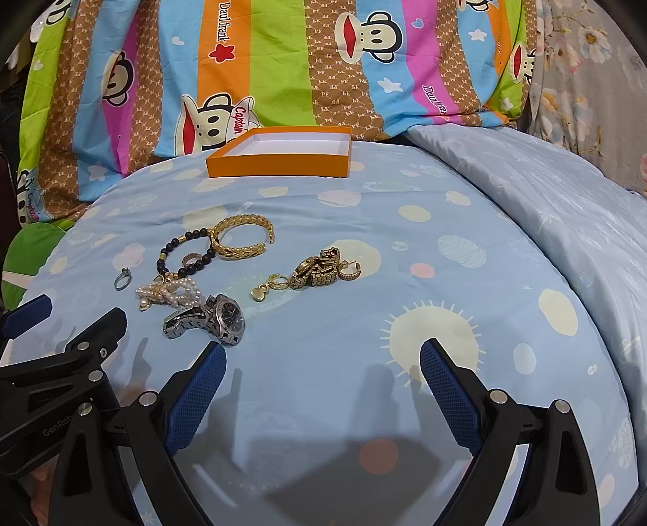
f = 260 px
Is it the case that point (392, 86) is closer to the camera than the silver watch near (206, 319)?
no
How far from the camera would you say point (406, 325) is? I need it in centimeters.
That's 15.4 cm.
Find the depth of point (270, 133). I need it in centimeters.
47.5 cm.
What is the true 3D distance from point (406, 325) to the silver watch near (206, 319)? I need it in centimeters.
I'd say 12.6 cm.
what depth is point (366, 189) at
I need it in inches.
Approximately 11.7 in.
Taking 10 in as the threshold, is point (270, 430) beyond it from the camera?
no
